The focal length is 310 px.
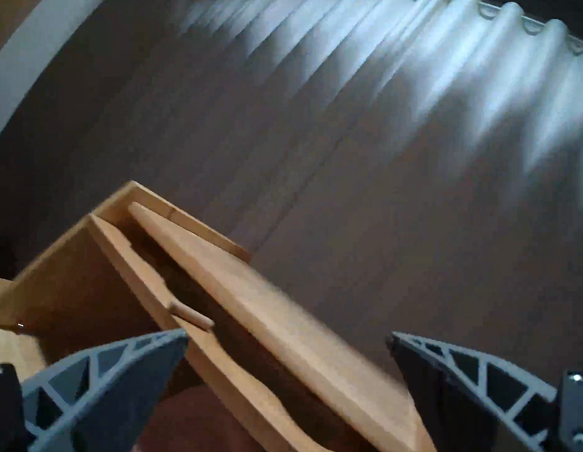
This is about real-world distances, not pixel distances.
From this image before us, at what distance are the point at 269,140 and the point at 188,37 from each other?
1327 mm

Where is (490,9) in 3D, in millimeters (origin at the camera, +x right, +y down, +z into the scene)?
(1039, -1150, 1378)

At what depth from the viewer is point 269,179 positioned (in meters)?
1.341

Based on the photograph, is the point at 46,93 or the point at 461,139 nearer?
the point at 461,139

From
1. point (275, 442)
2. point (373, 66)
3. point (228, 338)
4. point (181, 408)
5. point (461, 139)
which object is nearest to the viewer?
point (275, 442)

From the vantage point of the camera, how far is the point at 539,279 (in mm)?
877

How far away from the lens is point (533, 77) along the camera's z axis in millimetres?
1118

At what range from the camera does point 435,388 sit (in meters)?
0.075

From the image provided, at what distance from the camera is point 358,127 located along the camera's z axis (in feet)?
4.293

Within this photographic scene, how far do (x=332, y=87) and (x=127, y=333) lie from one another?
1.364 m

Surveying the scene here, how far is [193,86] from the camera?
5.932ft

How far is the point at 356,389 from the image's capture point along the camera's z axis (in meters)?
0.230

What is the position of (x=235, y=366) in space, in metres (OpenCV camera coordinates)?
(-0.041, 0.102, 0.211)

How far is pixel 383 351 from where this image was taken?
0.956 meters

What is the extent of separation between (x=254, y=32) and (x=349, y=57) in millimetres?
725

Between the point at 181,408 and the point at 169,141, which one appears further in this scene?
the point at 169,141

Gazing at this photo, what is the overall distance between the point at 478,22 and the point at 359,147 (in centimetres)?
96.1

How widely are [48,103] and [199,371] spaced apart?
253.7 centimetres

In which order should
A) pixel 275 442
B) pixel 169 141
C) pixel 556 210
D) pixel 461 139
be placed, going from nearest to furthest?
pixel 275 442
pixel 556 210
pixel 461 139
pixel 169 141

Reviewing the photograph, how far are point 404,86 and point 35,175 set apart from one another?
2.512m

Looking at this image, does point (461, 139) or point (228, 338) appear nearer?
point (228, 338)

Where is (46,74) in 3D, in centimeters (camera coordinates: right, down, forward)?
(-166.0, -105.5, 178.5)

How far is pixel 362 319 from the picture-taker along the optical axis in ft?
3.336
